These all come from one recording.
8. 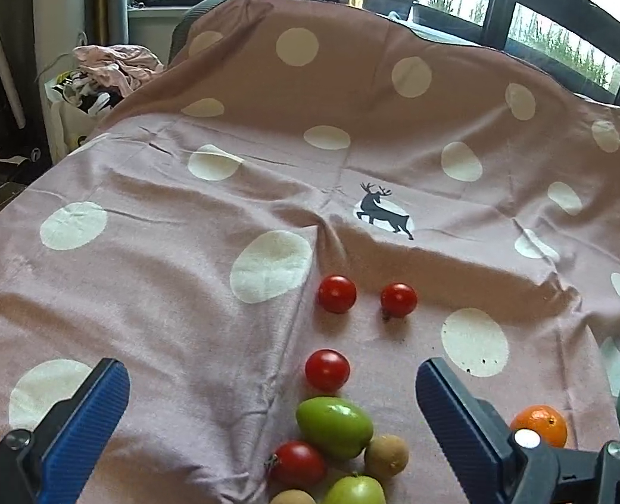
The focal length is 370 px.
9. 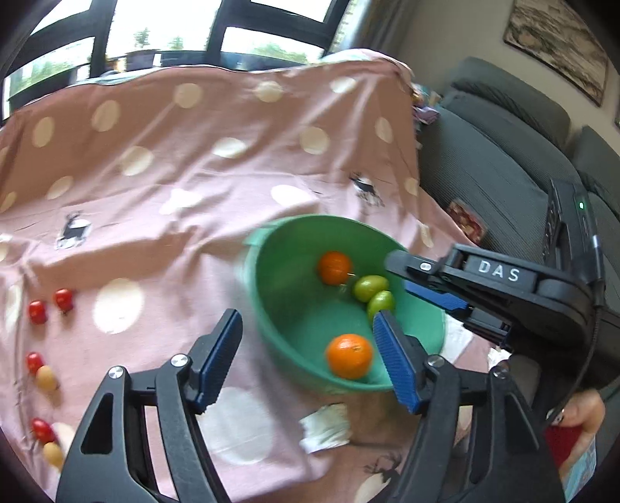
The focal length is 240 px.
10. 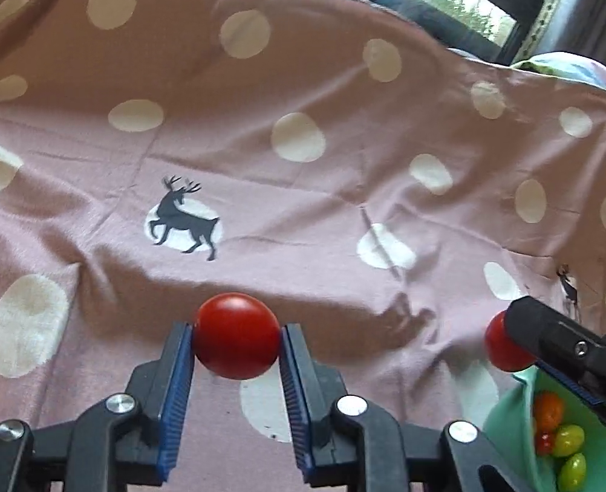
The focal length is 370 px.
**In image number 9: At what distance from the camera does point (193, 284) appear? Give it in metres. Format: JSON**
{"estimate_m": 0.223}

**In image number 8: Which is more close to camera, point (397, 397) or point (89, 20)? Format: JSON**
{"estimate": "point (397, 397)"}

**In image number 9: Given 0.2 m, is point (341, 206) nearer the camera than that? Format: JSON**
{"estimate": false}

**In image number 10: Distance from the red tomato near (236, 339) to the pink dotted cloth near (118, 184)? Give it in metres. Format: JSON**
{"estimate_m": 0.266}

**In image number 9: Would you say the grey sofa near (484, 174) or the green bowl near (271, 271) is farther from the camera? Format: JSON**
{"estimate": "grey sofa"}

